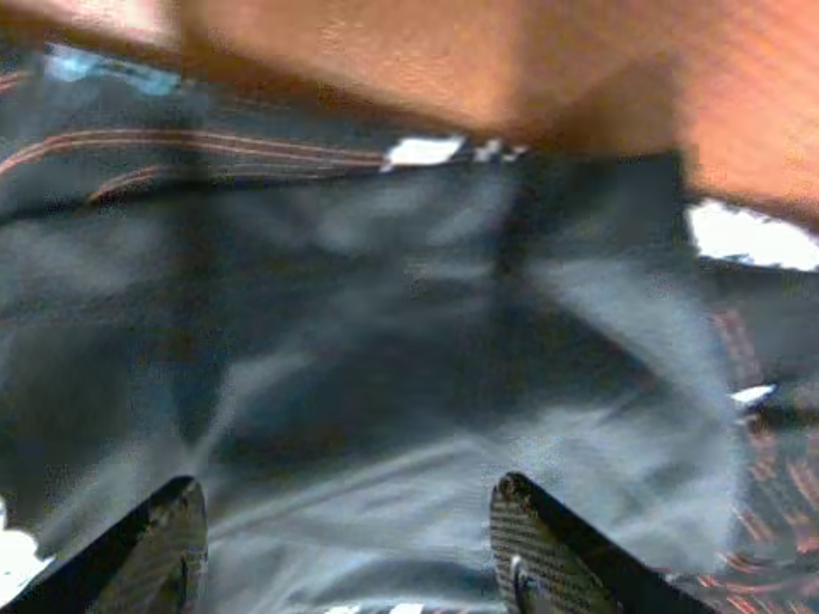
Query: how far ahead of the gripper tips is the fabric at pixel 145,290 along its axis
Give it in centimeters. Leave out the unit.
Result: 3.2
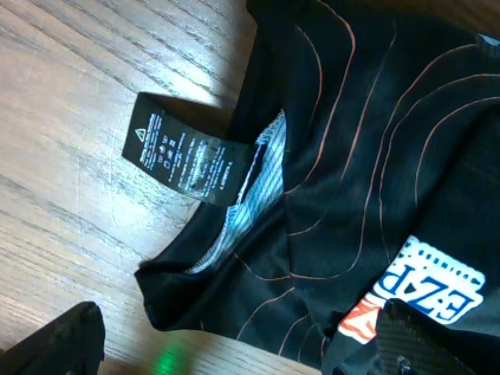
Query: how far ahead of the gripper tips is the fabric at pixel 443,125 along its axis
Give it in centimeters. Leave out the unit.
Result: 5.7
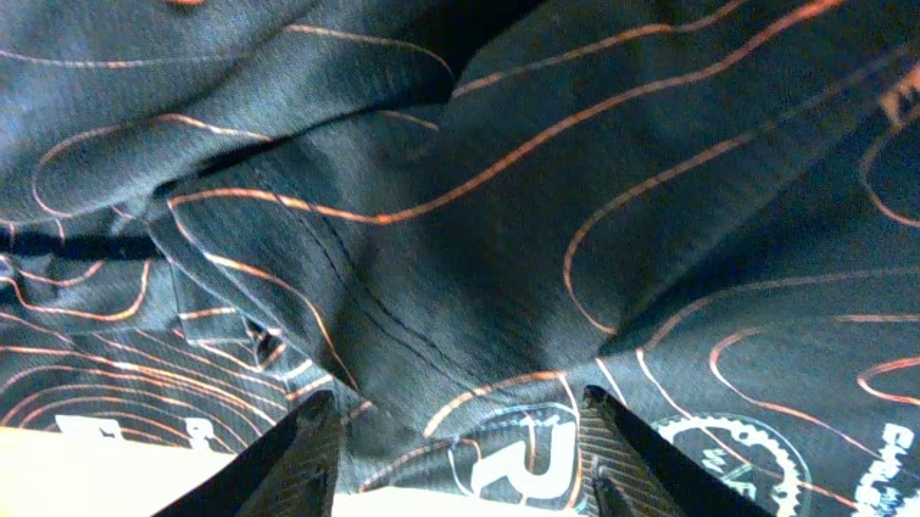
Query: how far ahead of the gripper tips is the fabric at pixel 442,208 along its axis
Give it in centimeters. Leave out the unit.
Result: 2.1
